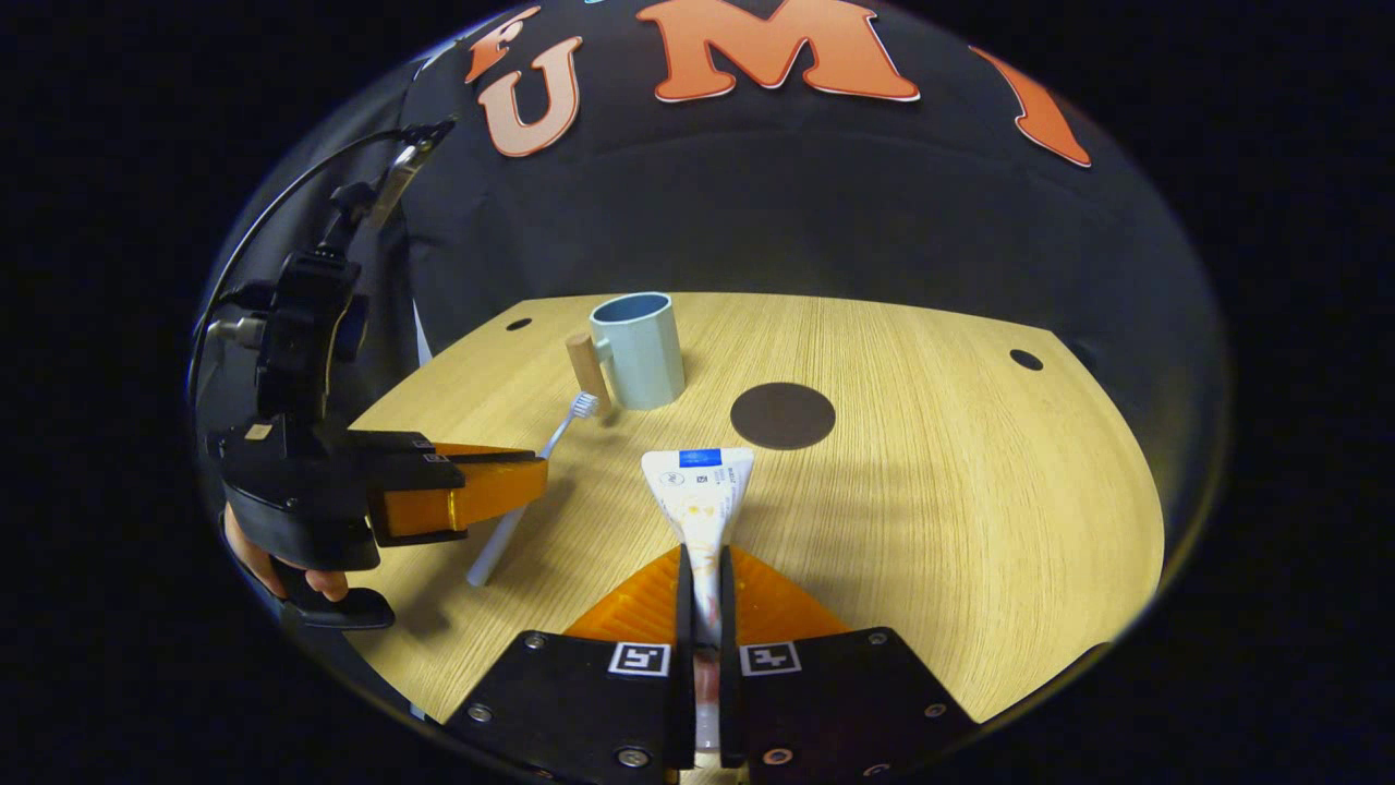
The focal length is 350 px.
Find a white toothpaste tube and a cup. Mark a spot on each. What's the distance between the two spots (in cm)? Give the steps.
White toothpaste tube: pixel (698, 492), depth ≈ 14.9 cm
Cup: pixel (639, 350), depth ≈ 31.5 cm
Offset across the image ≈ 11.3 cm
Depth offset = 31.5 − 14.9 = 16.6 cm
Total distance = √(offset across the image² + depth offset²) = √(11.3² + 16.6²) = 20.1 cm
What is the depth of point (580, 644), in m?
0.06
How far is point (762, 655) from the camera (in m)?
0.06
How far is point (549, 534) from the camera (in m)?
0.24
